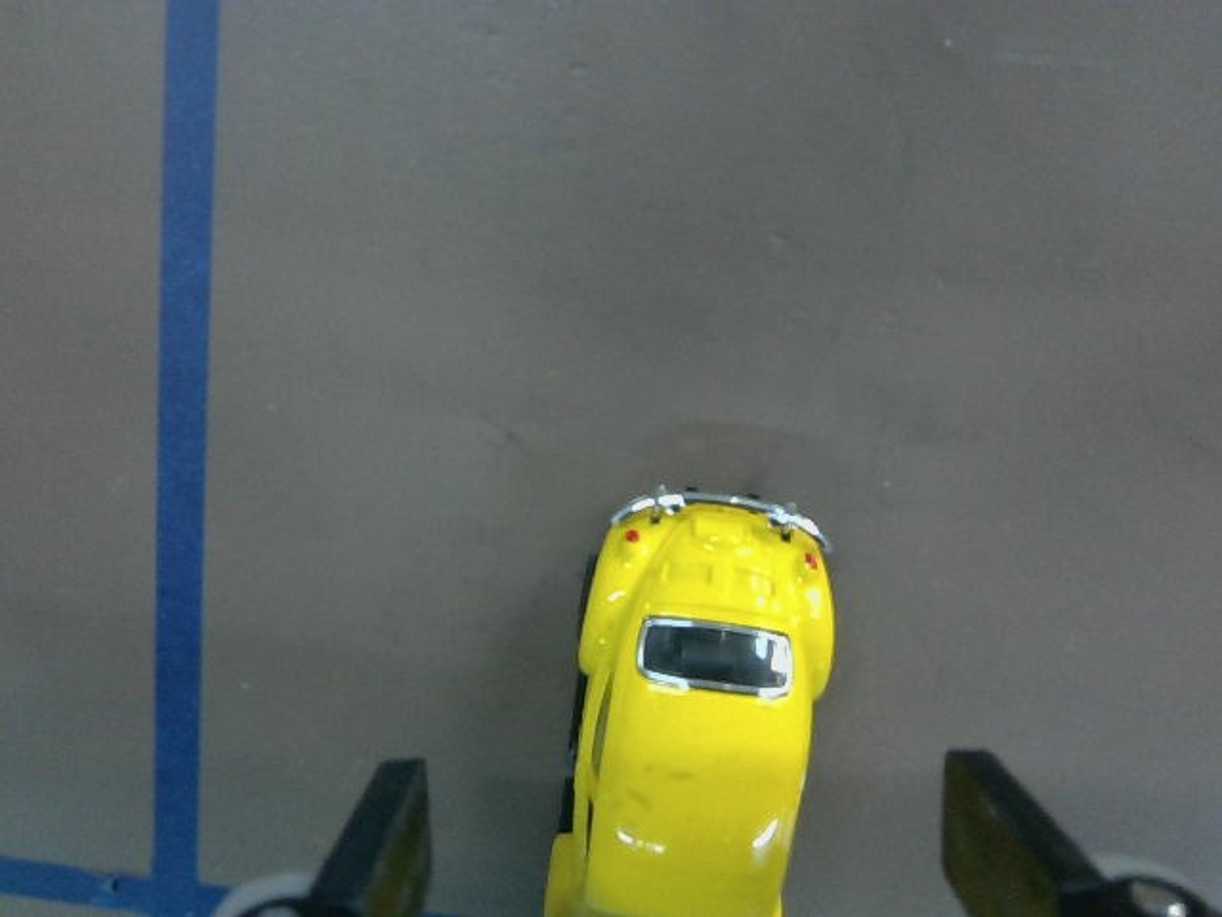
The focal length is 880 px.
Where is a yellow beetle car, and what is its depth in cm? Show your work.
Location: (711, 619)
Edge pixels: (579, 697), (812, 728)
Apparent size = sqrt((812 - 579)**2 + (728 - 697)**2) = 235 px
Actual size ~ 4.1 cm
Depth = focal length * actual size / apparent size = 880 * 4.1 / 235 = 15.4 cm
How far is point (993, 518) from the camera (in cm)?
17.5
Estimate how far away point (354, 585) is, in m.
0.184
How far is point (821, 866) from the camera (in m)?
0.191
